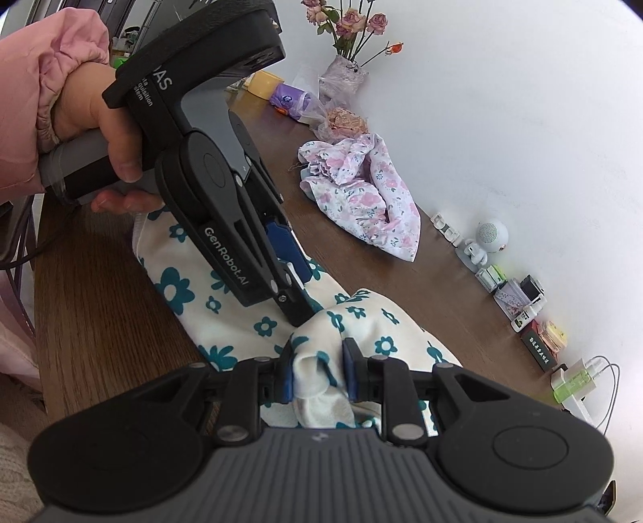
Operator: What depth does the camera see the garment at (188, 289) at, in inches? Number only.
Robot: 6.8
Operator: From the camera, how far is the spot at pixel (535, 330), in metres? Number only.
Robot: 0.526
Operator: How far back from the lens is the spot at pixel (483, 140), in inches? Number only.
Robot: 25.4
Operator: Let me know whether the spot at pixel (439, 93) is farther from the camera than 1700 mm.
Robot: no
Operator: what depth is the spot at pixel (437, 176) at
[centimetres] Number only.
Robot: 74.8
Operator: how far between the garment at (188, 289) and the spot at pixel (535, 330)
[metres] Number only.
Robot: 0.663
